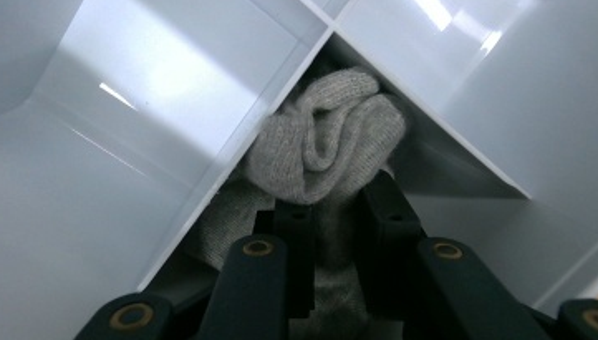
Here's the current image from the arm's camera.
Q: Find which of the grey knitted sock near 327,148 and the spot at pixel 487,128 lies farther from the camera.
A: the spot at pixel 487,128
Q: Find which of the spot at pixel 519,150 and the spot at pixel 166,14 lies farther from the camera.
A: the spot at pixel 166,14
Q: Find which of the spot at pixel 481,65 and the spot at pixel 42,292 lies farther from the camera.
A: the spot at pixel 481,65
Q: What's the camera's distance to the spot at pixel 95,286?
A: around 8.2 centimeters
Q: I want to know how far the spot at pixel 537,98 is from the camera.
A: around 9.7 centimeters
